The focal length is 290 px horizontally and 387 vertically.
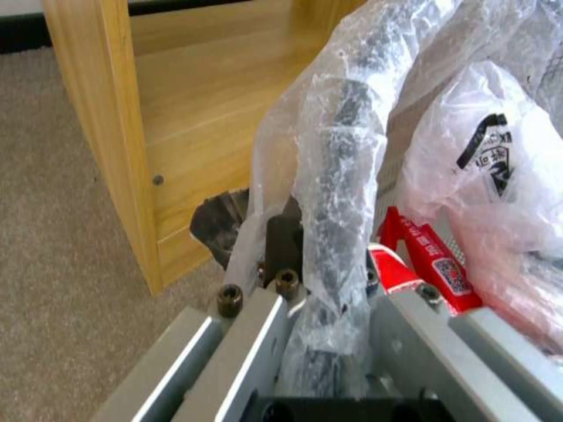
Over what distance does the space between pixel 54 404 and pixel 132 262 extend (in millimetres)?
153

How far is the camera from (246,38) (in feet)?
2.066

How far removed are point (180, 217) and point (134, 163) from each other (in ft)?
0.361

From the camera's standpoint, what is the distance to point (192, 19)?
2.009ft

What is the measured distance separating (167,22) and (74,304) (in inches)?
17.49

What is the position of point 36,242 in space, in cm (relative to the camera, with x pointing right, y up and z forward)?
(-34.9, -3.1, 40.5)

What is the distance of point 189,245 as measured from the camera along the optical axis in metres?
0.390

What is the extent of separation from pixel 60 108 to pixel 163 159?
11.88 inches

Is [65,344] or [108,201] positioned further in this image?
[108,201]

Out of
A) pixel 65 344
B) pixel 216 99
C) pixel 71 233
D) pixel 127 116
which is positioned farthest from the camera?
pixel 216 99

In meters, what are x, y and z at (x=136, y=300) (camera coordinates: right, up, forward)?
(-0.199, -0.092, 0.396)

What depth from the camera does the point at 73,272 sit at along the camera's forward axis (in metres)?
0.395

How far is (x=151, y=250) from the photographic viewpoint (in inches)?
13.66

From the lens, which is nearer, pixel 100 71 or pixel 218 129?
pixel 100 71

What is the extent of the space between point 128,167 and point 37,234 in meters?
0.260

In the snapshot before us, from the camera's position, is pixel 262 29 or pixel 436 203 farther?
pixel 262 29

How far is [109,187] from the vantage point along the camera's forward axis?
44.2 cm

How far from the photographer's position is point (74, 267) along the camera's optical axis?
39.9cm

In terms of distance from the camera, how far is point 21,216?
0.419 m

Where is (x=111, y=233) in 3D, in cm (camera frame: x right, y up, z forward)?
(-26.0, -2.4, 43.6)

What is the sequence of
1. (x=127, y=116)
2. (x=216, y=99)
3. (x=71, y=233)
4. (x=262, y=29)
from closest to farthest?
(x=127, y=116)
(x=71, y=233)
(x=216, y=99)
(x=262, y=29)

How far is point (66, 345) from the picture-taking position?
13.76 inches

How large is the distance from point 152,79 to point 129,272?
252mm
